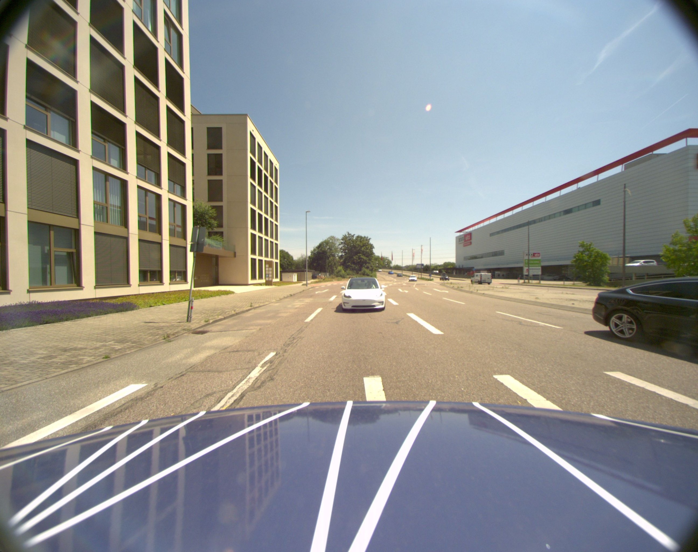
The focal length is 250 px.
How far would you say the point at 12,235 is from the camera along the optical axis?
10076 millimetres

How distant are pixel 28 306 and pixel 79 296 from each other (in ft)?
7.74

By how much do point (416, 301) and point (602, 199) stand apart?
280 ft

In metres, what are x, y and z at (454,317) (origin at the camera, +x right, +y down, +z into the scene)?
(3.83, 1.43, 9.05)

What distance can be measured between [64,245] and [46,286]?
6.97ft

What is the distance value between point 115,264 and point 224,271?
1890cm

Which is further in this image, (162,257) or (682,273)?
(682,273)

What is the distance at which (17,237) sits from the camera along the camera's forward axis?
402 inches

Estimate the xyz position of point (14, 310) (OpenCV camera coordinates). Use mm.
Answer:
(-13216, 1232, 9638)

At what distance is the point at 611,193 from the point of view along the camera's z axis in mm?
63664

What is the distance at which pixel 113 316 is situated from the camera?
33.2ft

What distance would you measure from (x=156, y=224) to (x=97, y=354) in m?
20.1

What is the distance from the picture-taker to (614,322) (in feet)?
17.6

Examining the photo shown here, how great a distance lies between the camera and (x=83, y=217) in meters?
12.7

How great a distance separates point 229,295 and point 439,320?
54.6 feet

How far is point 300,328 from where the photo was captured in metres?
8.02

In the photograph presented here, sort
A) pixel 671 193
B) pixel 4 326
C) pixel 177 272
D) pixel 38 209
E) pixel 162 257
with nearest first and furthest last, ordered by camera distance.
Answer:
pixel 4 326 < pixel 38 209 < pixel 162 257 < pixel 177 272 < pixel 671 193

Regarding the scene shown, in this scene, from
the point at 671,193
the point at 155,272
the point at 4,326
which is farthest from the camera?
the point at 671,193

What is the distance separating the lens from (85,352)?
234 inches

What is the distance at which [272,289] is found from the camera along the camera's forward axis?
28254 millimetres

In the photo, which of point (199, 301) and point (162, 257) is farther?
point (162, 257)

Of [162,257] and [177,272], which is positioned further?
[177,272]

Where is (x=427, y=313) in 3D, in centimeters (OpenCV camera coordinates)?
(319, 144, 1011)
